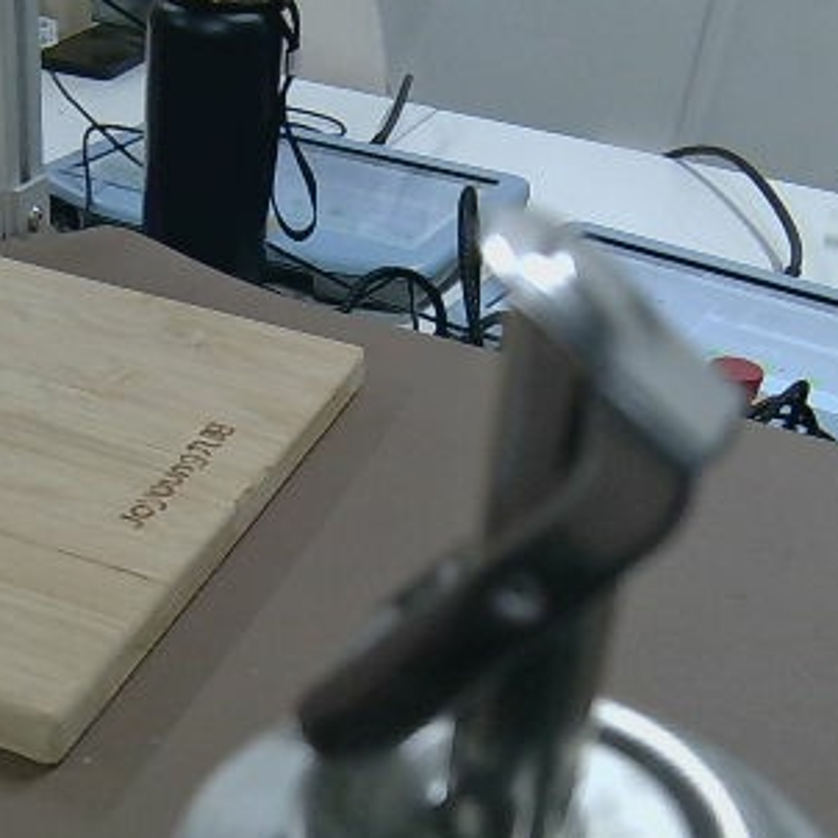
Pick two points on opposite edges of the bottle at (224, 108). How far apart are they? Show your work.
Actual size ~ 6.9 cm
Opposite edges: (148, 99), (280, 116)
Apparent size = sqrt((280 - 148)**2 + (116 - 99)**2) = 133 px
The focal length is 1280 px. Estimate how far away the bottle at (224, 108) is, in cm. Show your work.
Distance from the camera = focal length * actual size / apparent size = 1280 * 6.9 / 133 = 66.4 cm
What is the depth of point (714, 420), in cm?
13.2
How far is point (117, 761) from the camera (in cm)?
32.9
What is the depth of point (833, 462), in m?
0.493
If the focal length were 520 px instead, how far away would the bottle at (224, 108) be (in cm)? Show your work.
Distance from the camera = focal length * actual size / apparent size = 520 * 6.9 / 133 = 27.0 cm
